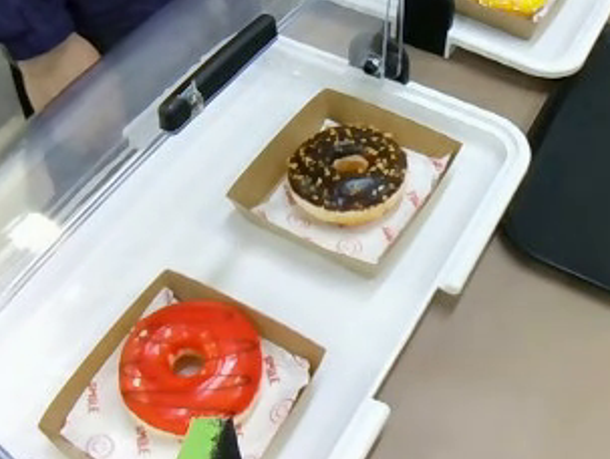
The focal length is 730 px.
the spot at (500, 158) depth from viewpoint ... 0.579 metres.
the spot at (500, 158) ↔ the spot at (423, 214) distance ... 0.087 metres.
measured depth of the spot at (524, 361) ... 0.485 metres.
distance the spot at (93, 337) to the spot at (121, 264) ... 0.063 metres.
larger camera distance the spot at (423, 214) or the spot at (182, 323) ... The spot at (423, 214).
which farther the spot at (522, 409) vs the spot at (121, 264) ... The spot at (121, 264).
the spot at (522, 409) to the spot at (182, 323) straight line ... 0.231 metres.
